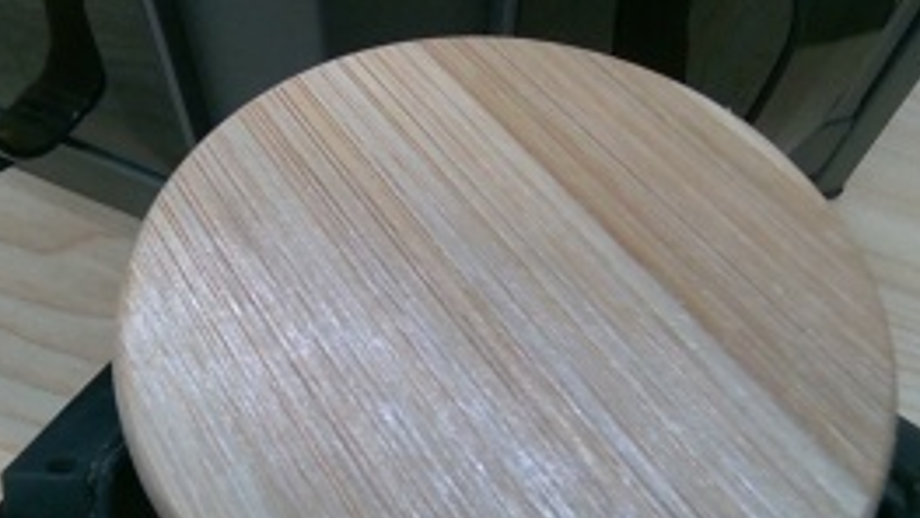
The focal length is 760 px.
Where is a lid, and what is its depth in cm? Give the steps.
Location: (508, 365)
Opposite edges: (127, 276), (887, 466)
Span in the image = √((887 − 127)² + (466 − 276)²) = 783 px
Real span ≈ 6.8 cm
Distance from the camera = focal length × real span ÷ span in the image = 760 × 6.8 ÷ 783 = 6.6 cm
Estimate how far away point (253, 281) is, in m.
0.071
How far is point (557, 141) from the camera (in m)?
0.078
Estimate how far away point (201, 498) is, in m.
0.061
